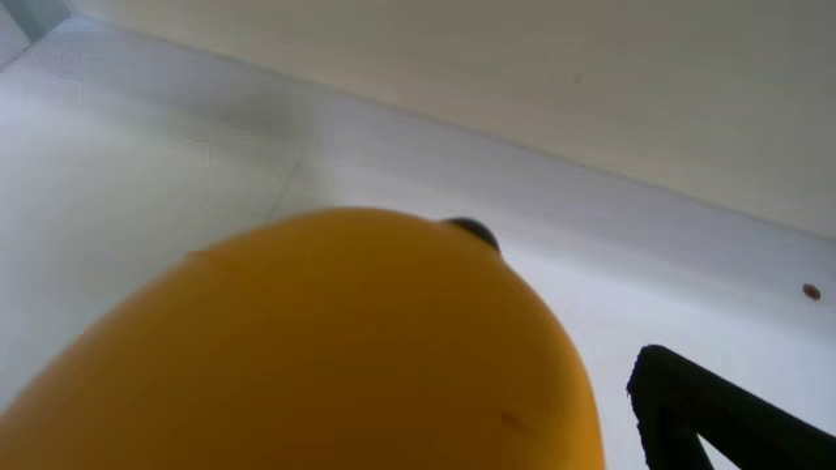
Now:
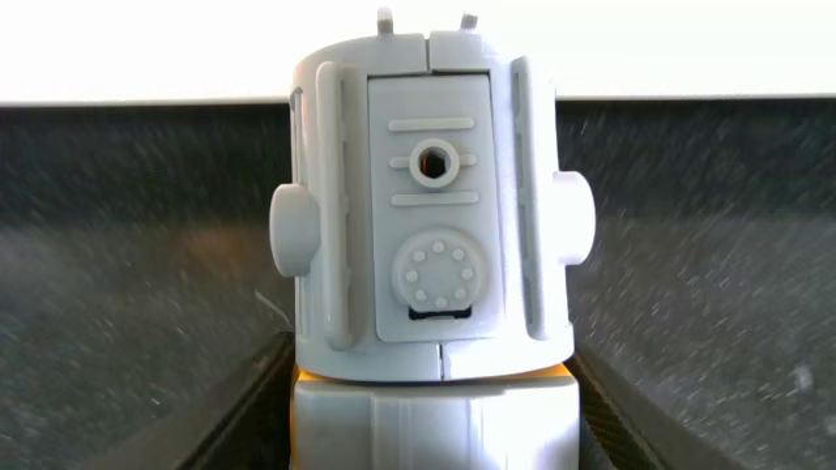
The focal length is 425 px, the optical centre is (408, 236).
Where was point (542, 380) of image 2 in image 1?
moved
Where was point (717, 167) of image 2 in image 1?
out of view
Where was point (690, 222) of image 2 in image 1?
out of view
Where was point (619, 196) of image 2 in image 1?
out of view
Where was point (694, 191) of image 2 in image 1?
out of view
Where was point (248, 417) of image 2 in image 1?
on the gripper
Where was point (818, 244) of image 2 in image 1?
out of view
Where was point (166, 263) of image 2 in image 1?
out of view
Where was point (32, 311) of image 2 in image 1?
out of view
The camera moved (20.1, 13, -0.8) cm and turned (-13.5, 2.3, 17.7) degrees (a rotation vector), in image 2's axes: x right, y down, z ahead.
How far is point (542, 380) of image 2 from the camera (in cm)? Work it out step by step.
Same point in image 1: it moved, so can't triangulate
Depth ≈ 7.6 cm
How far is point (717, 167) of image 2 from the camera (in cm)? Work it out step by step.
Same point in image 1: out of view, so can't triangulate
Depth ≈ 25.1 cm
